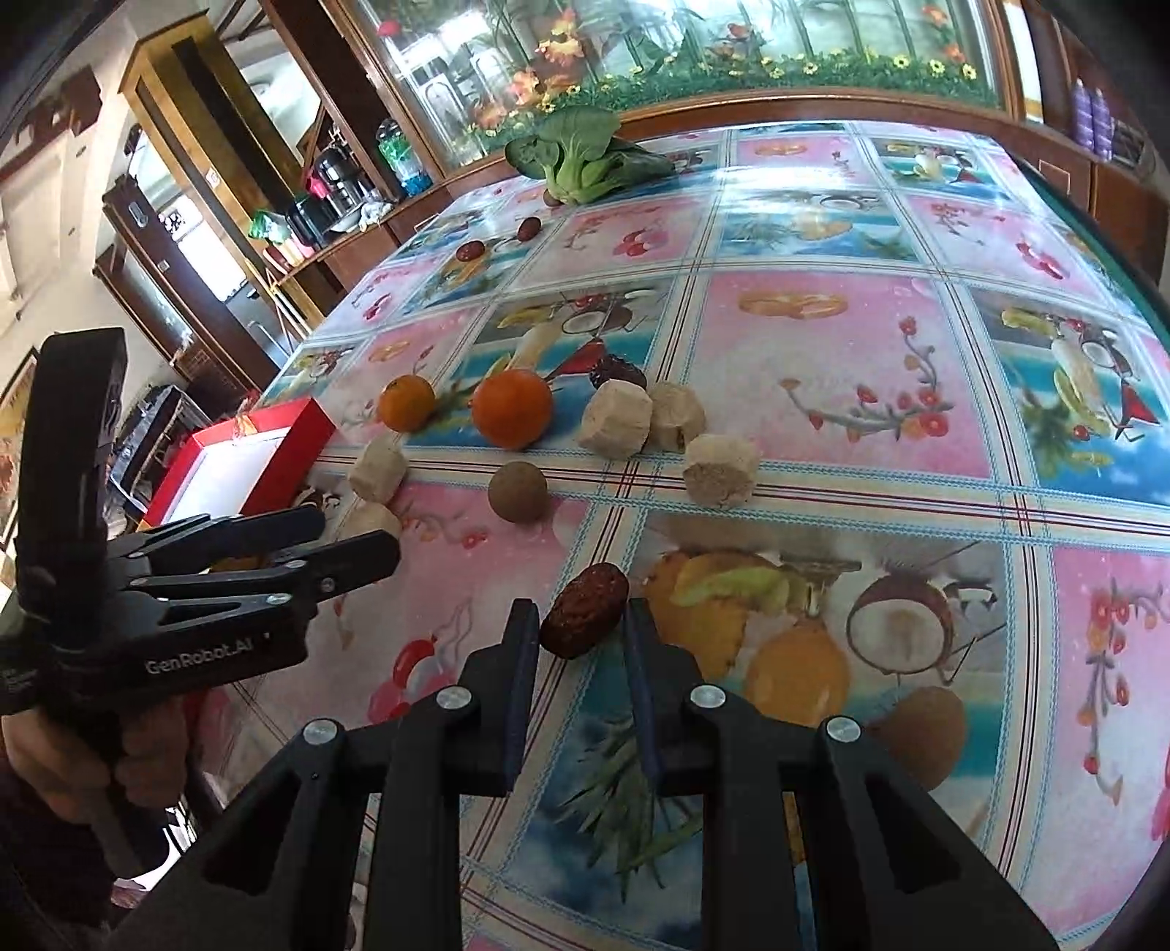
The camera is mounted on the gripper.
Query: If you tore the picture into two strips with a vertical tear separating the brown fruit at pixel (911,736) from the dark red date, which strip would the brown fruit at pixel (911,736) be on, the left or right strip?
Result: Right.
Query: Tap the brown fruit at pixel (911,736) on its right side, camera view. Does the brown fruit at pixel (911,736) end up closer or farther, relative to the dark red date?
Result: Closer.
